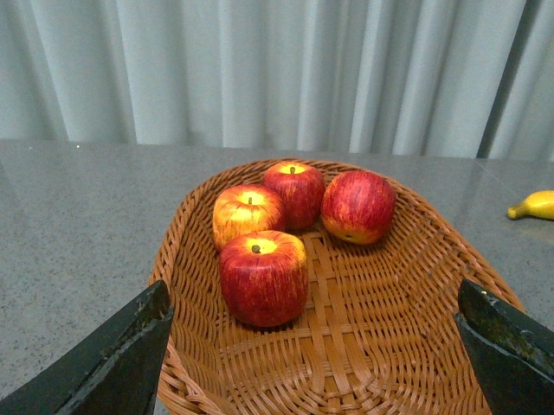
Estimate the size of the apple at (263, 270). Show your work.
Actual size ≈ 7.0 cm
Opposite edges: (260, 232), (268, 326)
Size in the image = √((268 - 260)² + (326 - 232)²) = 94 px
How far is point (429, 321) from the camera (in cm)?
26.5
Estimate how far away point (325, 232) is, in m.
0.379
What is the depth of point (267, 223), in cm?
29.6
